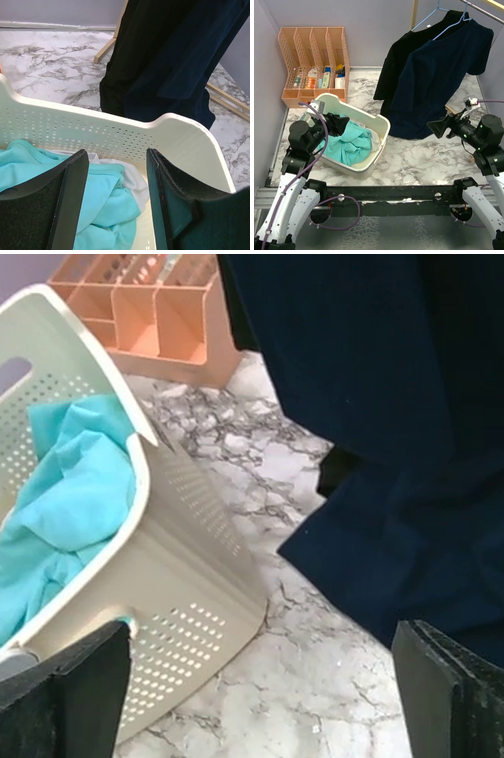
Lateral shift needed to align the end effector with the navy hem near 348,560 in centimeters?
That's 6.1 cm right.

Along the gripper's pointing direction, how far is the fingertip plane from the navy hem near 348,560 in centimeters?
20.5 cm more.

